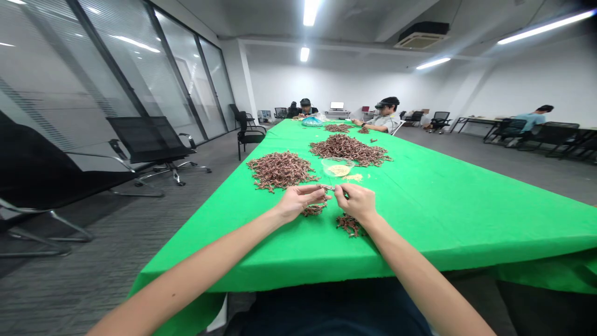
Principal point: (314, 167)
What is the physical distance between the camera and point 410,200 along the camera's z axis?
46.0 cm

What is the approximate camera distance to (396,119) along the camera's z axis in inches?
76.08

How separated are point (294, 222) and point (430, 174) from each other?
2.163 ft

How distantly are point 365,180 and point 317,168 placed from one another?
21.6cm

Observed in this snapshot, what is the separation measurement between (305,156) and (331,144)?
17.6 cm

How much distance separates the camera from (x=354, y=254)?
29.9 centimetres

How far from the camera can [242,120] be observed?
225.7 centimetres

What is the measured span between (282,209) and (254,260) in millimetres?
134

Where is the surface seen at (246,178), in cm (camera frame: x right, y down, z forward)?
(-25.7, 5.6, 55.9)

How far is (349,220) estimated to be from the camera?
373mm

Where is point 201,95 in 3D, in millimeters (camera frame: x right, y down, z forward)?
(-4176, -3540, 5448)

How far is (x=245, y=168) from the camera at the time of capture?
640 millimetres

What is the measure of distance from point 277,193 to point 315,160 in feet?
1.169

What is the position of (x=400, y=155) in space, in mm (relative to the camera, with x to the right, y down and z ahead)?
(534, -100, 922)

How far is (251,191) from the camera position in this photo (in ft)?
1.581

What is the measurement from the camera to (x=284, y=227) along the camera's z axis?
356mm

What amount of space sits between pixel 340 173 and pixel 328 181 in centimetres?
8.7

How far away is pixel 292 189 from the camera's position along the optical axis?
0.358 metres
